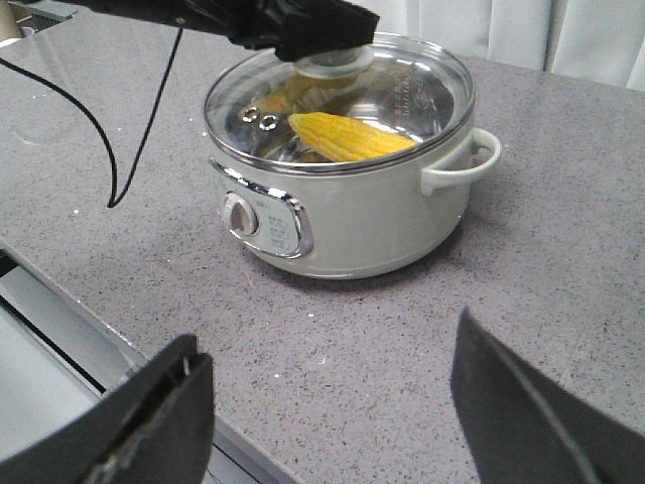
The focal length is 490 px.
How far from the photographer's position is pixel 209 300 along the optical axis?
0.460 m

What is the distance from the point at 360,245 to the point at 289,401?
5.19 inches

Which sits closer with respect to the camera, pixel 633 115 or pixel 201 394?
pixel 201 394

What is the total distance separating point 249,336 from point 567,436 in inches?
14.70

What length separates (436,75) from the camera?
0.461 m

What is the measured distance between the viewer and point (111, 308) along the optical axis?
466 millimetres

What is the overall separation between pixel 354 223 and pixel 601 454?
32.1cm

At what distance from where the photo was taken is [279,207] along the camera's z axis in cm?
38.1

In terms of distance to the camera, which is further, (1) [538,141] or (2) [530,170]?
(1) [538,141]

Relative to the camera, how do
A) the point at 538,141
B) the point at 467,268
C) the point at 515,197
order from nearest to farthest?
the point at 467,268 → the point at 515,197 → the point at 538,141

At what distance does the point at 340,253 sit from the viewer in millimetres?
405

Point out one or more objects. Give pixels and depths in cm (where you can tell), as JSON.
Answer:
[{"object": "black cable", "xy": [147, 129]}, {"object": "yellow corn", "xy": [348, 135], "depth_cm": 47.3}]

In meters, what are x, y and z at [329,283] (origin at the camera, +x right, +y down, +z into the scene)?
(0.009, 0.050, 0.459)

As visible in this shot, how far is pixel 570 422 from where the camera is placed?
7.4 centimetres

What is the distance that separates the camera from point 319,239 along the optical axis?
0.394 meters

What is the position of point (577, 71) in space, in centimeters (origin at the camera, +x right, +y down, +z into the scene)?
(35.3, -21.7, 68.3)

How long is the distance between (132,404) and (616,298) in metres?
0.434

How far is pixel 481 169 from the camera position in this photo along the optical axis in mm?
362
